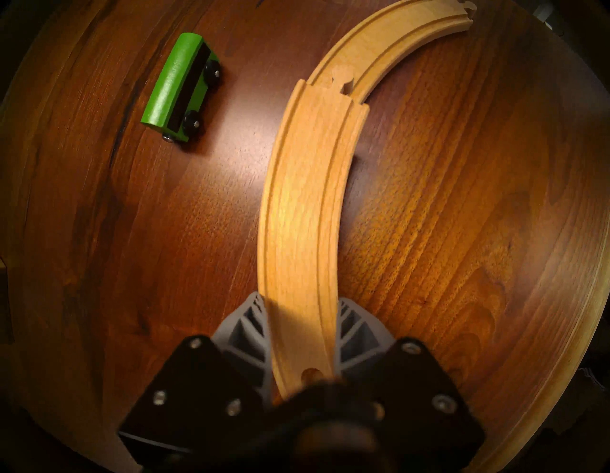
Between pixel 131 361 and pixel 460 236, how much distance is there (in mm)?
294

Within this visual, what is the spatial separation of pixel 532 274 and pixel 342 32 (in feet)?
0.76

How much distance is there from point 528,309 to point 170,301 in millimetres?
279

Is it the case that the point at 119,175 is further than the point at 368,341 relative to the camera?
Yes

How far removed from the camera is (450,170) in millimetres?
148

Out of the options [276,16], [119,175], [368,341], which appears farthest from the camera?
[119,175]

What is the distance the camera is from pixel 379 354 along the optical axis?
0.08 m

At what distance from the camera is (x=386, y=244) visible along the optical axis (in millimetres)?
155

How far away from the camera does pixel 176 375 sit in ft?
0.21

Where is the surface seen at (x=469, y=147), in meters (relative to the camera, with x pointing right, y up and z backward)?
(0.115, 0.063, -0.146)

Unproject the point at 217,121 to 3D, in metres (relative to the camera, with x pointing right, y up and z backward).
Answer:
(-0.067, 0.089, -0.169)

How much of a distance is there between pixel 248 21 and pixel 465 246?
246 millimetres

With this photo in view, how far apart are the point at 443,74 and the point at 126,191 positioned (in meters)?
0.27

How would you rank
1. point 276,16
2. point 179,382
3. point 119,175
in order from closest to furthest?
1. point 179,382
2. point 276,16
3. point 119,175

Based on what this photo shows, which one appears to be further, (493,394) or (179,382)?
(493,394)

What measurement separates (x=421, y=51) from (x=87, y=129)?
31.2 centimetres

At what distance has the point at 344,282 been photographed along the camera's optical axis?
0.16m

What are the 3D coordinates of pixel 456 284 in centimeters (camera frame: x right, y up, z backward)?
(10.4, -3.2, -15.0)

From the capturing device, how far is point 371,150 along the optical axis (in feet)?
0.51

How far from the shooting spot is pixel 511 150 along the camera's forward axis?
5.55 inches

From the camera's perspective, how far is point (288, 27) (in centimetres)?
16.0

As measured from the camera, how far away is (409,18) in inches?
5.33
